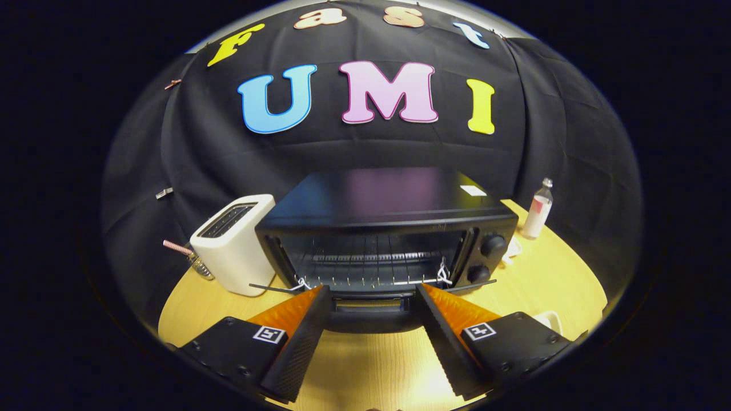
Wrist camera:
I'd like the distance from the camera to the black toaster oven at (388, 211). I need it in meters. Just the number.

0.198

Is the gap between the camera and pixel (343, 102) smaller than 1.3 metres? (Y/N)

Y.

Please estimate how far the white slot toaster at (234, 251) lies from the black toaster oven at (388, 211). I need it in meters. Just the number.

0.224

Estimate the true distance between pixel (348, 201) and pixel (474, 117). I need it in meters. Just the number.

0.763

